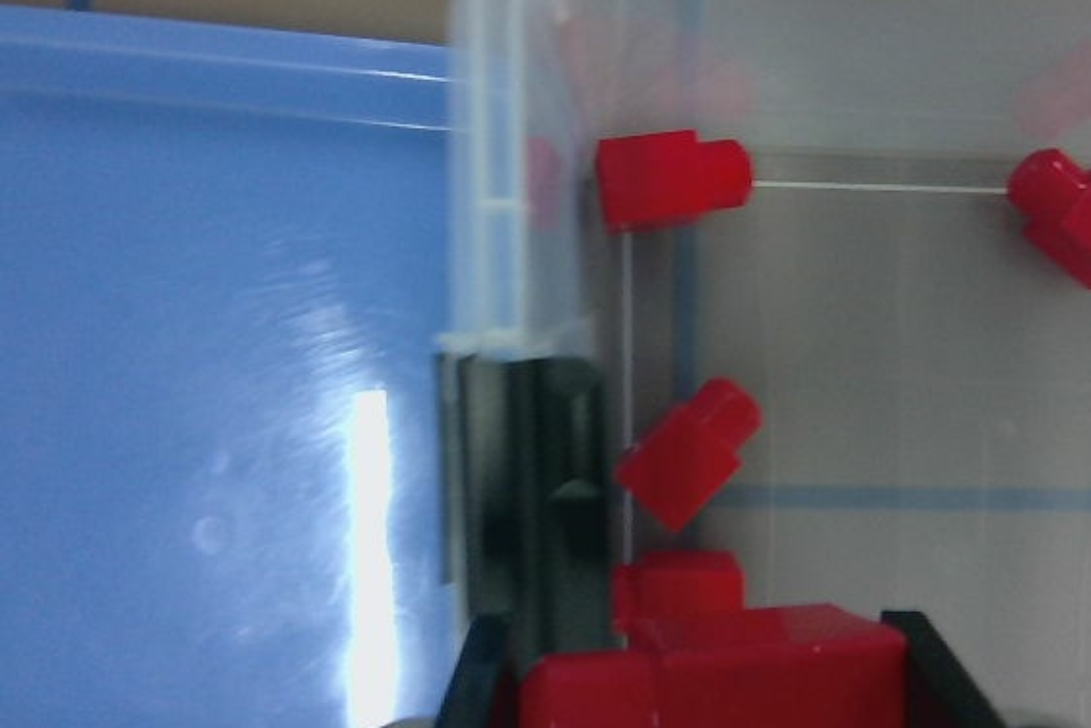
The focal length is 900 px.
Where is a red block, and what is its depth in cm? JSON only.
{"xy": [684, 461], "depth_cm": 31.3}
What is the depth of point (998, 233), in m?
0.343
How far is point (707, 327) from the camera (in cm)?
33.9
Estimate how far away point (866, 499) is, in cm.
34.5
